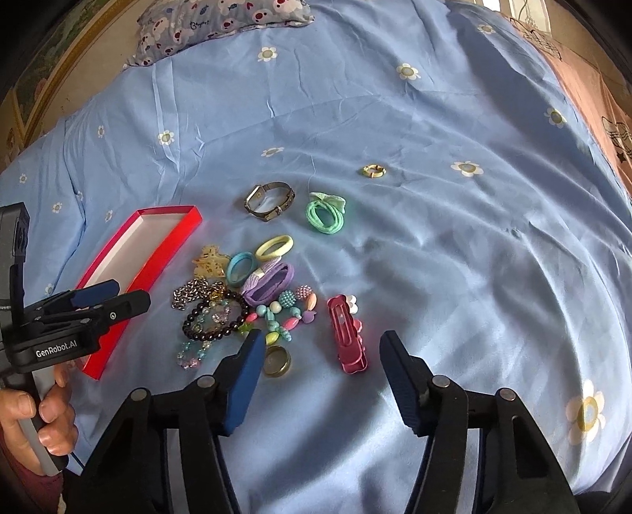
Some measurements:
Prompt: Which has more distance from the camera: the red hair clip or the blue bedsheet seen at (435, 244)?
Response: Probably the blue bedsheet.

Prompt: How wide must the gripper open to fit around the red hair clip?
Response: I'd say 17 millimetres.

Prompt: How far is the round metal dish from where the picture was taken?
Response: It's about 155 millimetres away.

